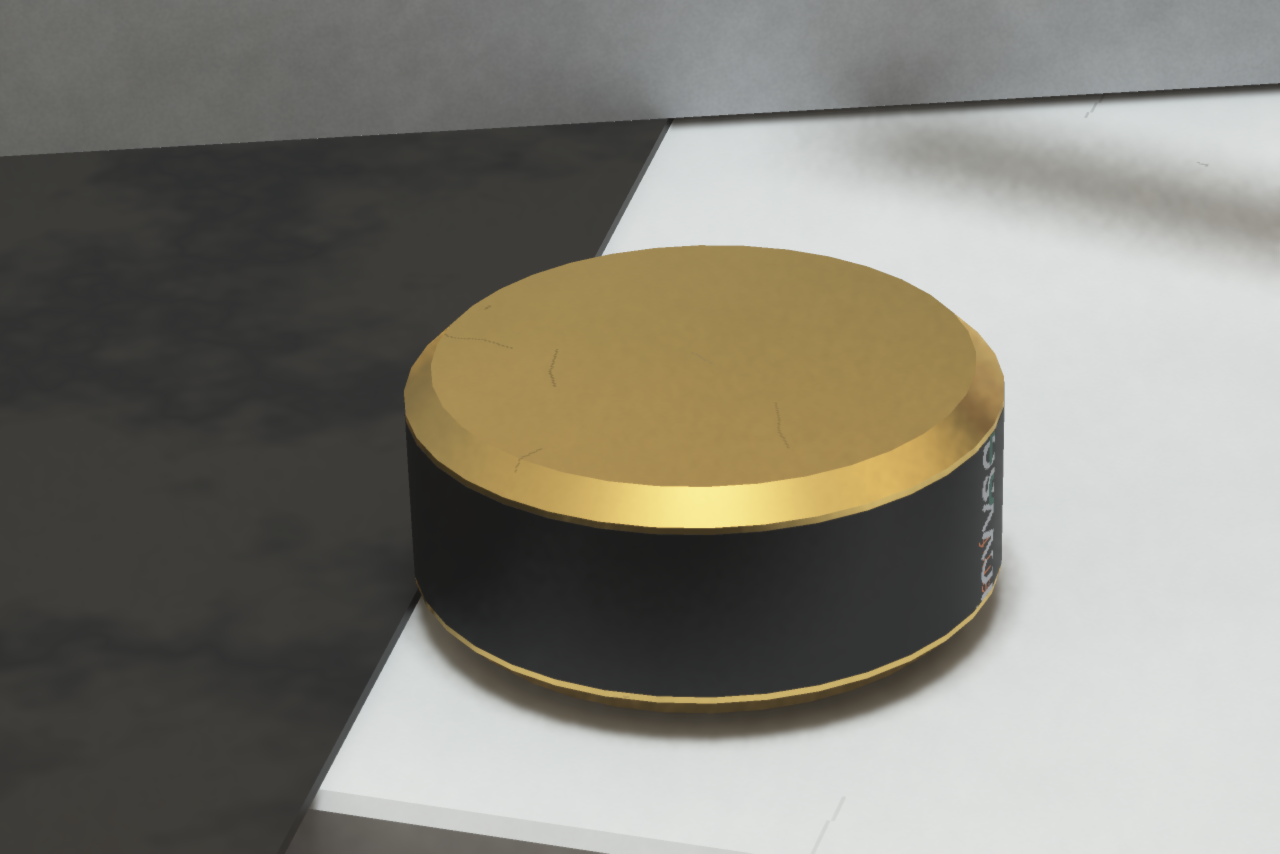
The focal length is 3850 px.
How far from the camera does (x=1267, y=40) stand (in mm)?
715

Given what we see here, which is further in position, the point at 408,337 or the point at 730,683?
the point at 408,337

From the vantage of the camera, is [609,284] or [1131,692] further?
[609,284]

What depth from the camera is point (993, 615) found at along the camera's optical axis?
55.1 cm

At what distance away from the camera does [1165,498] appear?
1.904 feet

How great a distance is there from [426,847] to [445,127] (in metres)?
0.228

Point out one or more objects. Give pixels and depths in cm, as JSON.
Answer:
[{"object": "can", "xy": [706, 477], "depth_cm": 51.1}]

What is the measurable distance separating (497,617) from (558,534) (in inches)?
0.78

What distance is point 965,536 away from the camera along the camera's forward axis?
1.737ft

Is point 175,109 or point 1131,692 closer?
point 1131,692

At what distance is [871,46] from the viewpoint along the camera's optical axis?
27.92 inches

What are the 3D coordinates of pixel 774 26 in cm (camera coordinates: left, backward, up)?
(-2.5, -70.6, 7.3)

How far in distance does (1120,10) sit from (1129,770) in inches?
9.18

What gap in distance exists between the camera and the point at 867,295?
1.837 feet

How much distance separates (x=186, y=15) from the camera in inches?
27.38

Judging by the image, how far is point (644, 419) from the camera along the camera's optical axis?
0.527 m

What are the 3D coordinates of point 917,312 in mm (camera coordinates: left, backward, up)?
(-40, -555, 16)

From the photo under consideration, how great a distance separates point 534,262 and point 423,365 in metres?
0.113
